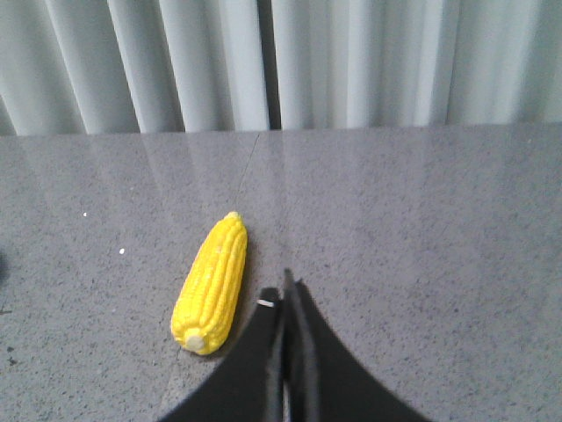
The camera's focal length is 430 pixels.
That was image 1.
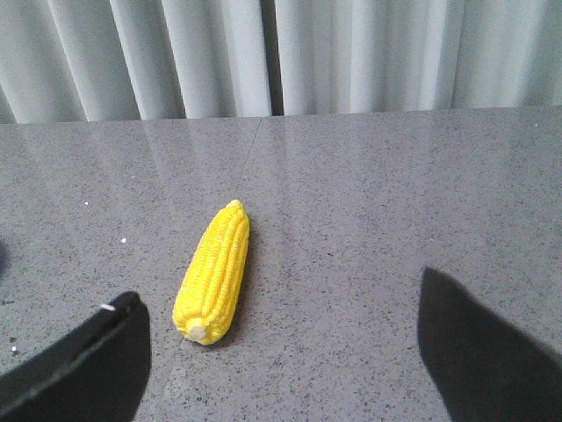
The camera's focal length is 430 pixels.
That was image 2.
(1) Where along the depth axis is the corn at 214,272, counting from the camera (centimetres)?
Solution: 36.4cm
